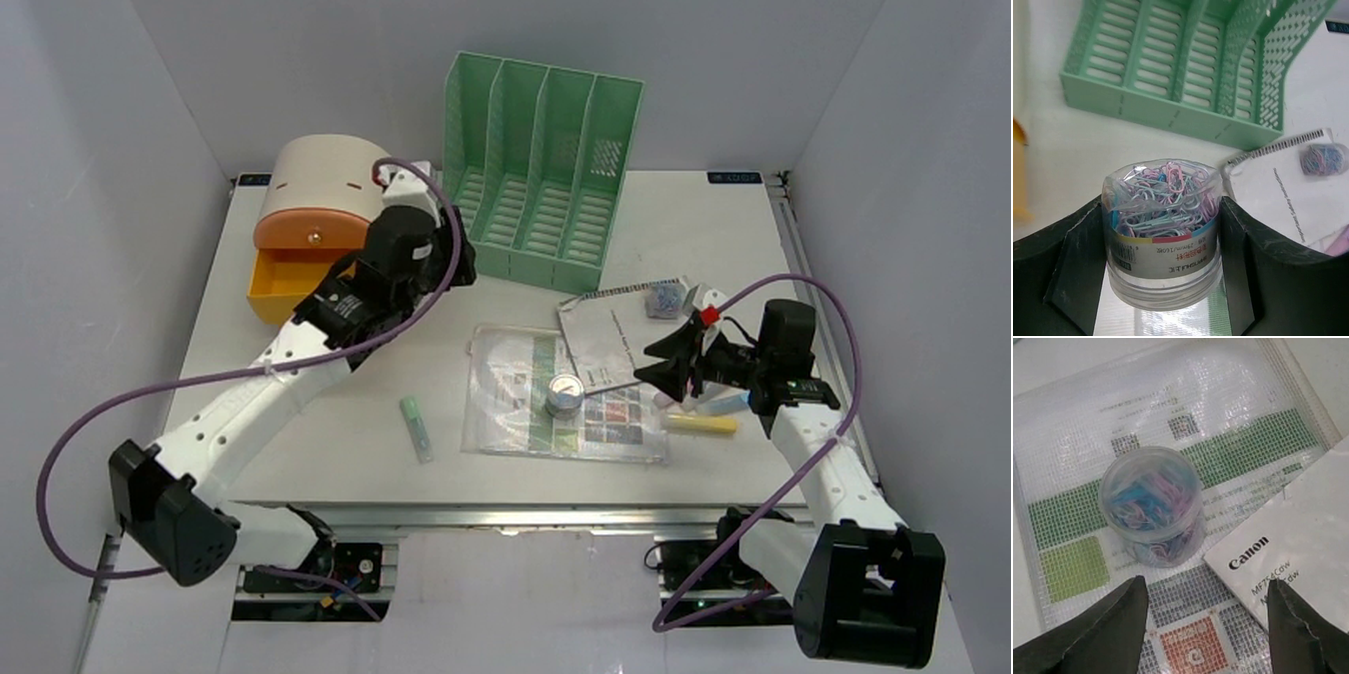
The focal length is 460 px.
nearer the camera? the point at (x=1335, y=601) or the point at (x=1104, y=390) the point at (x=1335, y=601)
Range to the point at (x=1064, y=509) (millimetres)? 334 mm
Please compare the point at (x=1337, y=529) and the point at (x=1133, y=671) and say which is nearer to the camera. the point at (x=1133, y=671)
